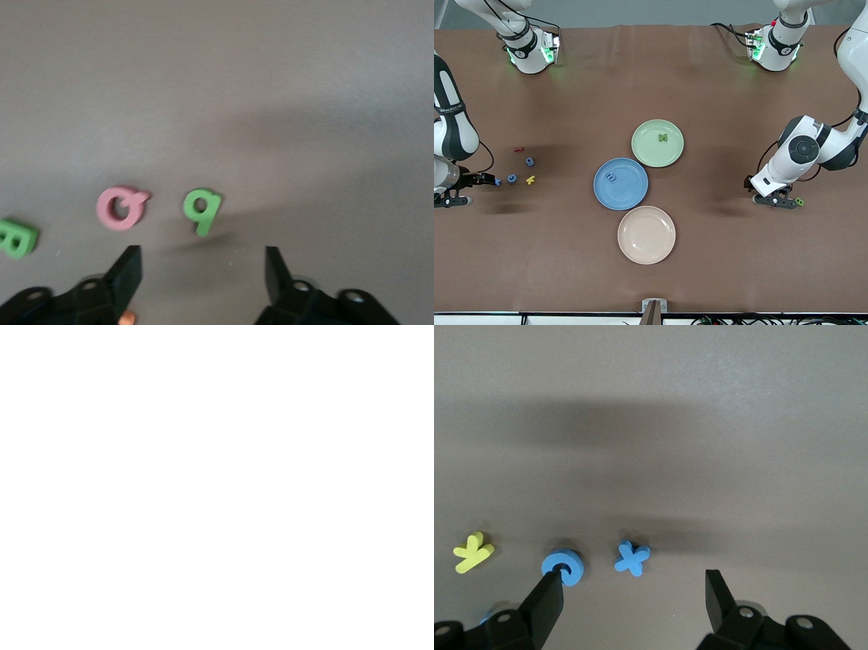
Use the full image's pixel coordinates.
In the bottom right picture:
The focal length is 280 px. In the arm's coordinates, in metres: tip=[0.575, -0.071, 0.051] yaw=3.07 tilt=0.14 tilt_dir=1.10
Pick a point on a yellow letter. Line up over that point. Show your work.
Yellow letter: at (472, 551)
Going straight down, the gripper lands at: (641, 535)
Error right in the image ~ -0.133 m
Error up in the image ~ -0.012 m
Image right, in the arm's axes = (cos(yaw), sin(yaw)) = (cos(3.07), sin(3.07)) = (-0.997, 0.072)
Image up, in the arm's axes = (-sin(yaw), cos(yaw)) = (-0.072, -0.997)
Move = error right * image right + error up * image up = -0.133 * (-0.997, 0.072) + (-0.012) * (-0.072, -0.997) = (0.133, 0.002) m
Target = tip + move = (0.575, -0.071) + (0.133, 0.002) = (0.708, -0.069) m
Length of the move = sqrt(0.133**2 + 0.002**2) = 0.133 m
Already lined up (within 0.02 m)? 0.133 >= 0.02, so no
